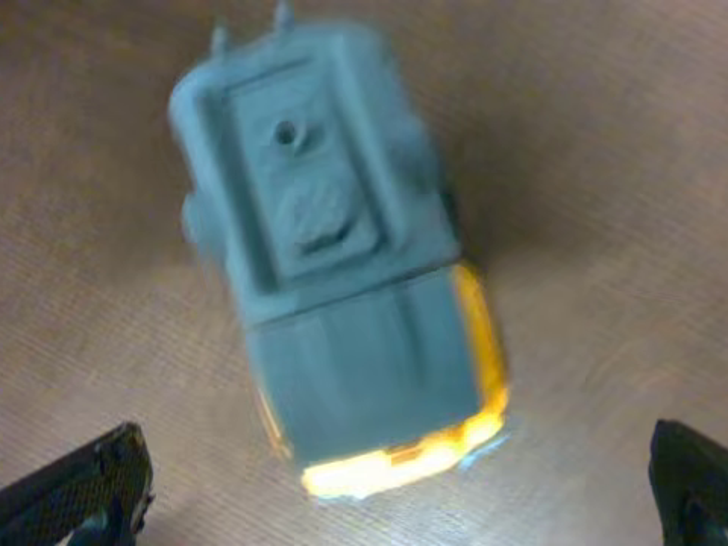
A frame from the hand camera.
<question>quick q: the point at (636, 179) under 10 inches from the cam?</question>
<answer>Yes.</answer>
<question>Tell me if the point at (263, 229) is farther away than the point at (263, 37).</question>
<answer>No.</answer>
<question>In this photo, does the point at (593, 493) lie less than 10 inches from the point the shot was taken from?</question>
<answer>Yes.</answer>
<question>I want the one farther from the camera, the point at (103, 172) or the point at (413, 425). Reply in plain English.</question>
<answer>The point at (103, 172) is the farther one.</answer>
